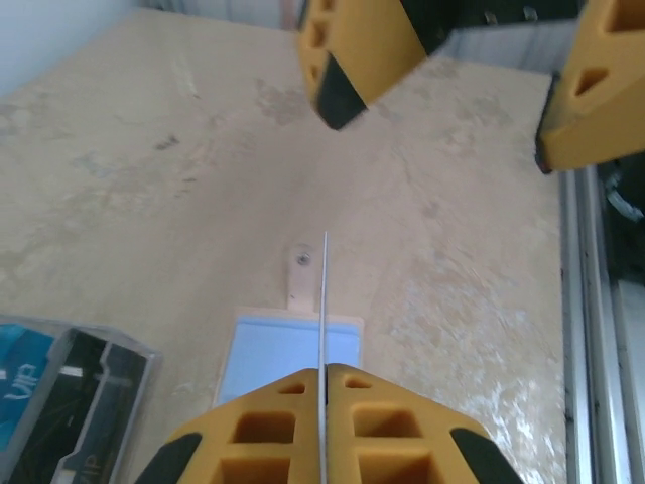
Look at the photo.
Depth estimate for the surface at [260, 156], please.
Roughly 44.6 centimeters.
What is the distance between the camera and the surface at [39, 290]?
It's roughly 33.6 centimeters from the lens.
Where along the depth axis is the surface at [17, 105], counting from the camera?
Around 51.2 centimeters.
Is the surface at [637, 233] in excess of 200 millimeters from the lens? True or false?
True.
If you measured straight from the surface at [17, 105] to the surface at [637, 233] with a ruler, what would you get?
Around 73.3 centimeters, point to point.
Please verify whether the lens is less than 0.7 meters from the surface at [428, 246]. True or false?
True.
